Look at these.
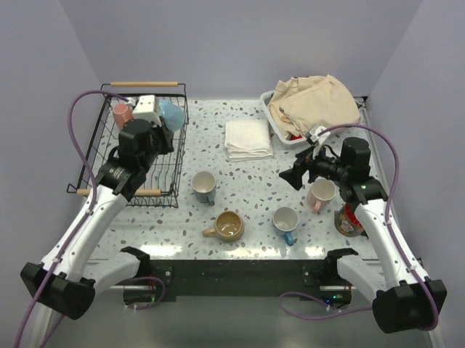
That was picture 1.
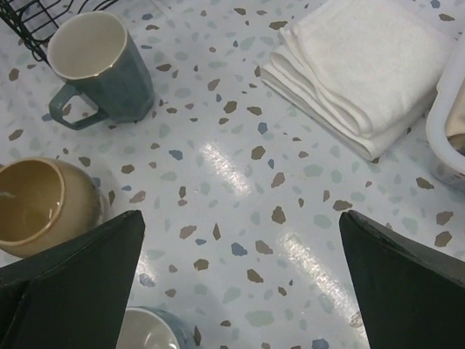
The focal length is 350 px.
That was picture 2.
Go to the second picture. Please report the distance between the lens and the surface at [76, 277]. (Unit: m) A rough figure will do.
Roughly 0.09m.

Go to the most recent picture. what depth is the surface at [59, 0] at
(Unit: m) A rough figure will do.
Roughly 0.52m.

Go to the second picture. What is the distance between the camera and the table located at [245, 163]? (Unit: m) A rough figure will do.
Roughly 0.40m.

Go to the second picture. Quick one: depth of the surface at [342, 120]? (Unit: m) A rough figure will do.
Roughly 0.37m.

